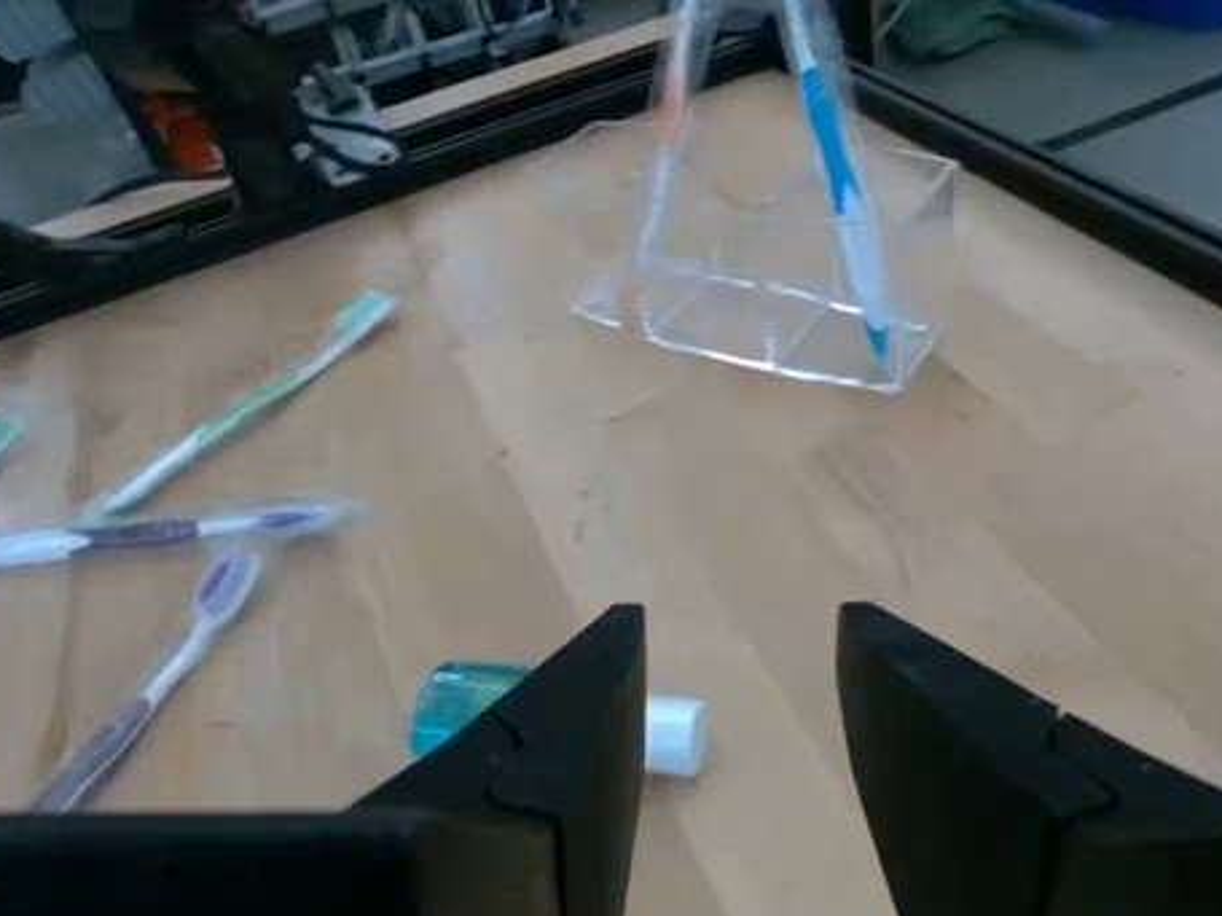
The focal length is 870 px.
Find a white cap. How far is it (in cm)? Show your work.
Location: (680, 734)
Endpoints: (672, 776), (680, 696)
Apparent size = √((680 − 672)² + (776 − 696)²) = 80 px
Actual size ≈ 2.3 cm
Depth = focal length × actual size ÷ apparent size = 870 × 2.3 ÷ 80 = 25.0 cm
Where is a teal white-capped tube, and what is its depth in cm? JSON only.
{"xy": [471, 683], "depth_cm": 27.4}
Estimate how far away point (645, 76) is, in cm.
62.7
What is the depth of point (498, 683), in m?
0.273
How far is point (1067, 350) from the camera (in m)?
0.364
